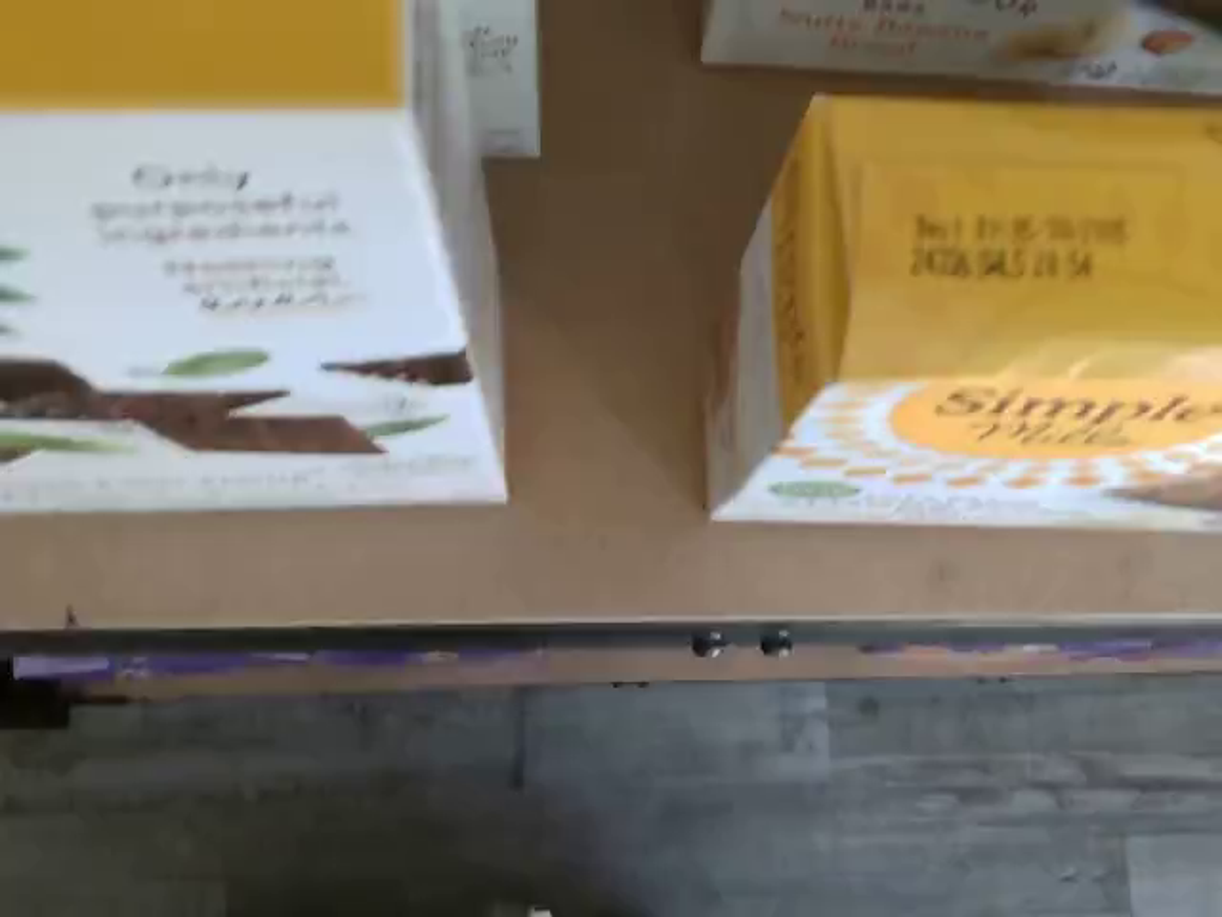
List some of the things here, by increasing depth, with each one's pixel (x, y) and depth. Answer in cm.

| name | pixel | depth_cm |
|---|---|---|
| yellow and white box | [247, 258] | 12.9 |
| yellow and white box | [972, 314] | 16.4 |

